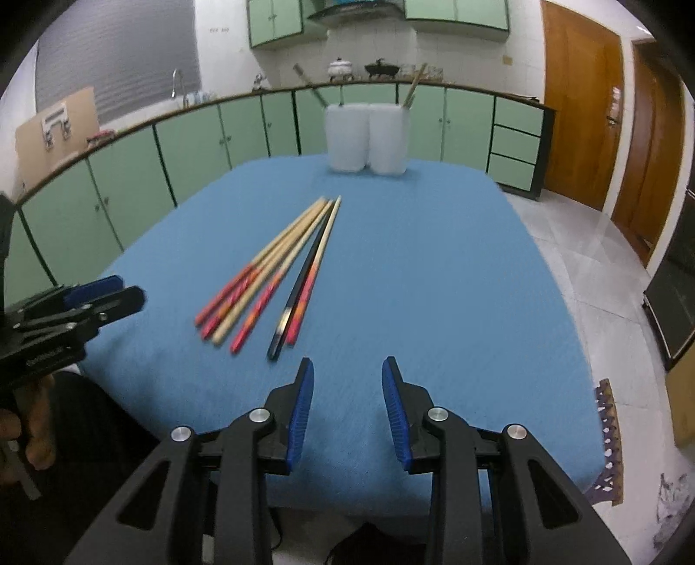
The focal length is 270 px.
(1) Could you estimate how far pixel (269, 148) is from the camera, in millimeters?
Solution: 1878
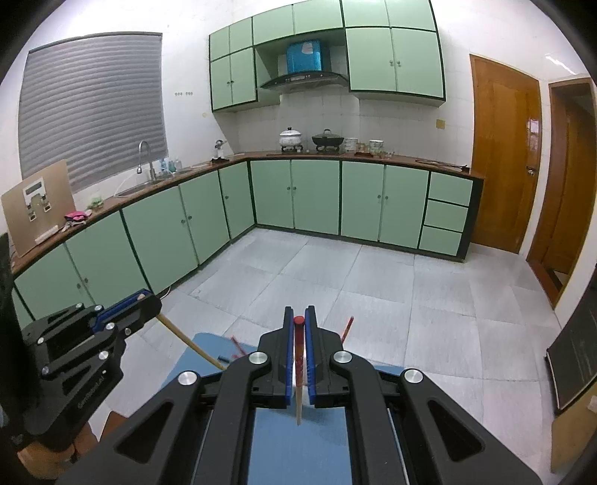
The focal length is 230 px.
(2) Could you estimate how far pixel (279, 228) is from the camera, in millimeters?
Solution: 2412
